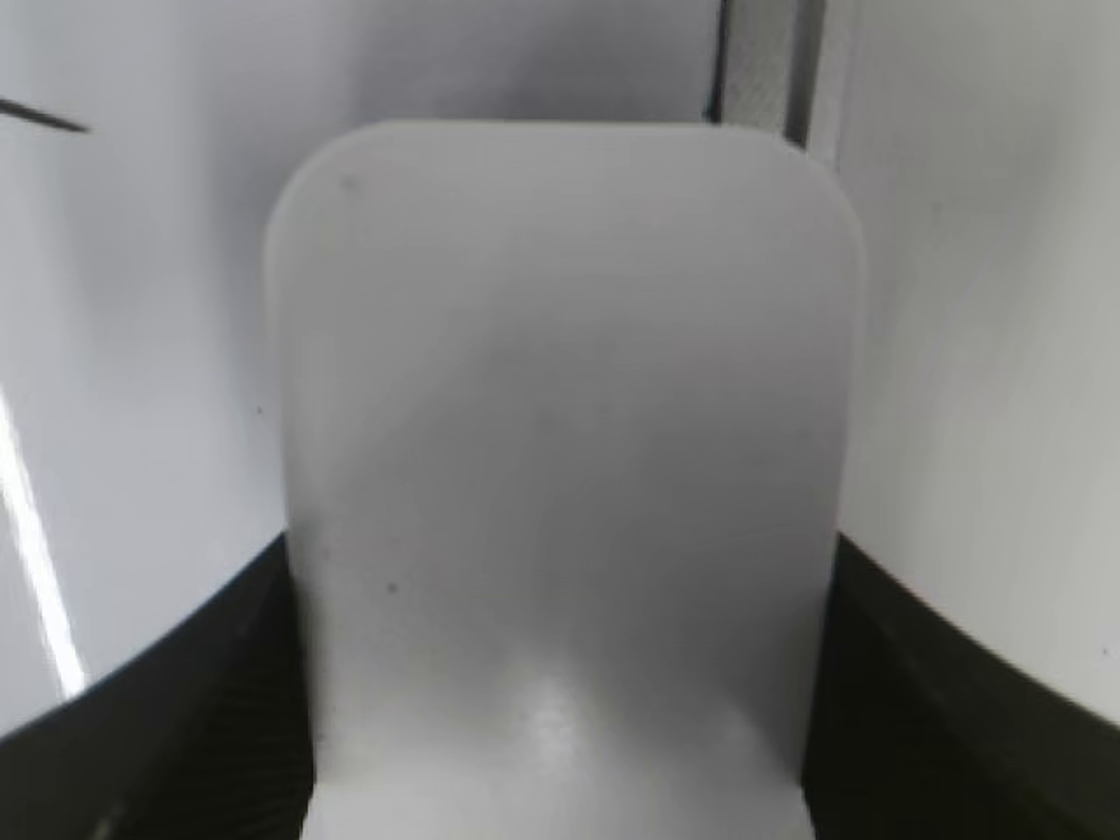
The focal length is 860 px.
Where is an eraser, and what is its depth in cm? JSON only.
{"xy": [560, 457], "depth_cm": 9.0}
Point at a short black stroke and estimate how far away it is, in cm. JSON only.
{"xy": [44, 118], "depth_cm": 13.2}
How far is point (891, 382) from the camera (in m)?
0.16
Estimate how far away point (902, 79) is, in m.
0.14
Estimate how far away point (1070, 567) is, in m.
0.17
